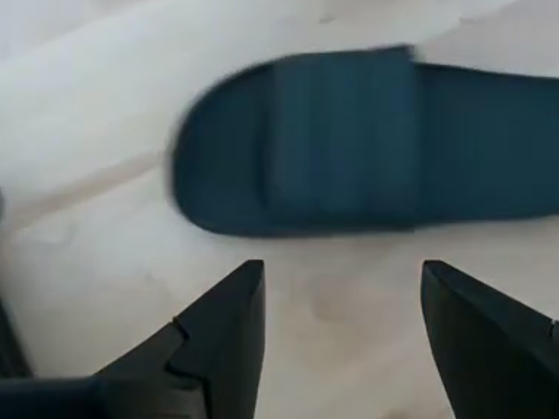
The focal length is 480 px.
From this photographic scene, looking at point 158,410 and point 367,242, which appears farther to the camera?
point 367,242

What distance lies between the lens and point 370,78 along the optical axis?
214mm

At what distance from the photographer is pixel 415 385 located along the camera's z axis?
10.02 inches

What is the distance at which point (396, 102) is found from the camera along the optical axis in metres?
0.209

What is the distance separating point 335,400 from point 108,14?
249 millimetres

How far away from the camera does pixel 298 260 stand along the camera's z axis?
0.856 ft

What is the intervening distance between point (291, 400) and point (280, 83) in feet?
0.533

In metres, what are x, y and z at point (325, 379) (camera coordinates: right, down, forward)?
(0.024, 0.090, 0.254)

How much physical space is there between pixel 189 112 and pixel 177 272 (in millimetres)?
85

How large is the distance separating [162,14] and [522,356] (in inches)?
10.54

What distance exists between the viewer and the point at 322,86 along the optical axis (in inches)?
8.64

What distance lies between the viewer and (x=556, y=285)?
0.854 feet

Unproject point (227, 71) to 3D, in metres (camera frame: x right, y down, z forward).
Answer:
(-0.029, -0.079, 0.271)

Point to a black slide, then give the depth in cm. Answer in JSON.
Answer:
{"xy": [393, 142], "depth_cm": 20.6}

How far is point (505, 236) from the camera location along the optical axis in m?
0.263

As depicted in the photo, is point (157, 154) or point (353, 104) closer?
point (353, 104)

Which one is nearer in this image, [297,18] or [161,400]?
[161,400]

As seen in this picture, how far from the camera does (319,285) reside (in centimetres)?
25.9
